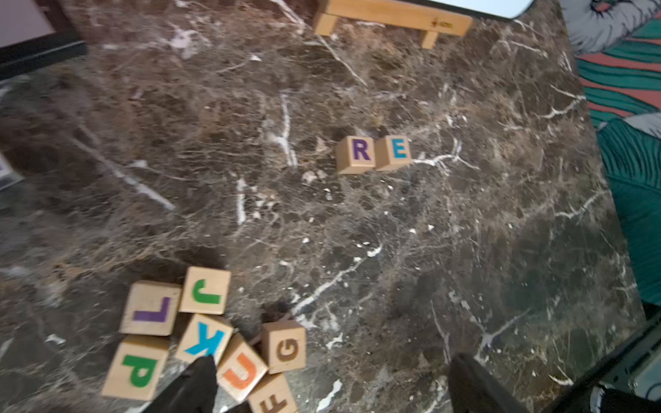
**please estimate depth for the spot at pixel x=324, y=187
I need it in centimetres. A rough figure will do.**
roughly 29 centimetres

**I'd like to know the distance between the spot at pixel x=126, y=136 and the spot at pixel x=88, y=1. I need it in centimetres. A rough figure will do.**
roughly 11 centimetres

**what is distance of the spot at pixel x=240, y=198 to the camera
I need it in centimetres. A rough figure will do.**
roughly 26 centimetres

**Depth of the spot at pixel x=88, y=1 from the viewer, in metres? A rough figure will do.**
roughly 0.23 metres

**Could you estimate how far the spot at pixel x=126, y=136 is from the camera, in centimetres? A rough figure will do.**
roughly 23 centimetres

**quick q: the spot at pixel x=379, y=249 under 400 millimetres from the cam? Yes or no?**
yes

